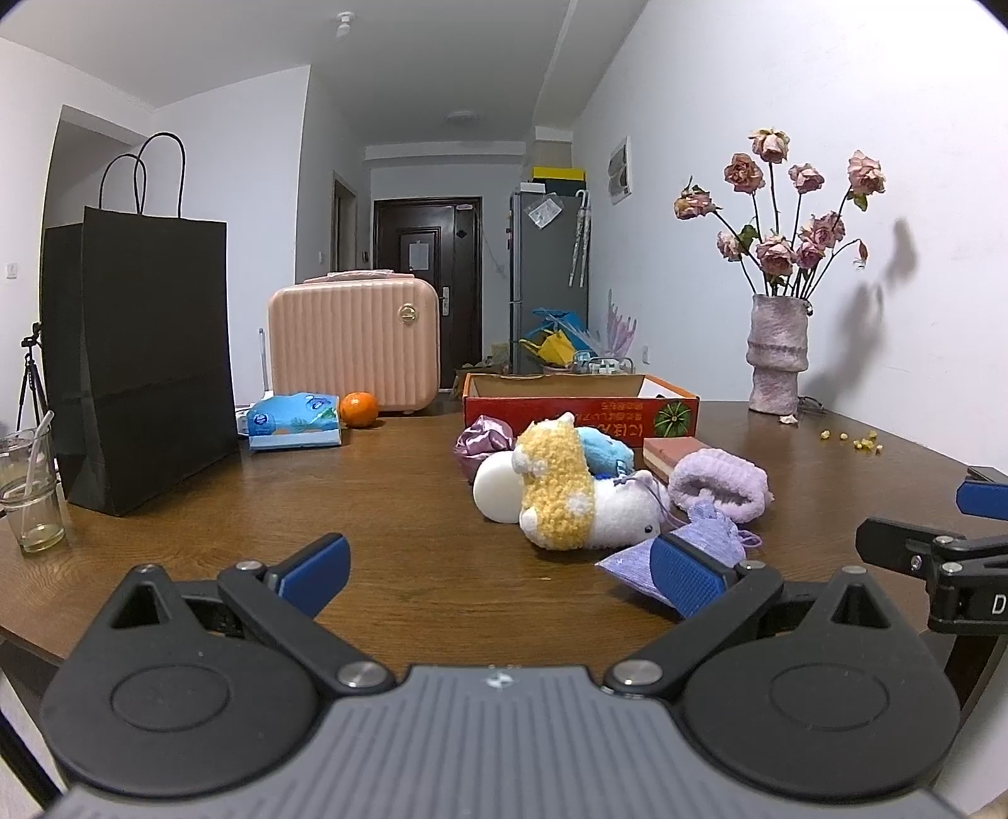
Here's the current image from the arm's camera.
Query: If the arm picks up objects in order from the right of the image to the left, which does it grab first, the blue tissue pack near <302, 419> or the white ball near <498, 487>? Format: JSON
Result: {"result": "the white ball"}
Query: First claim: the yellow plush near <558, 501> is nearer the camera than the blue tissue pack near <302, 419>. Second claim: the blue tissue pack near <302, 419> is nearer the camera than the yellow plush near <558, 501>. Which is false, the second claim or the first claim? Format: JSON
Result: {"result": "the second claim"}
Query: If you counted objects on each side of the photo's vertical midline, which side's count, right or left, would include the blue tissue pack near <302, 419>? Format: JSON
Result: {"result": "left"}
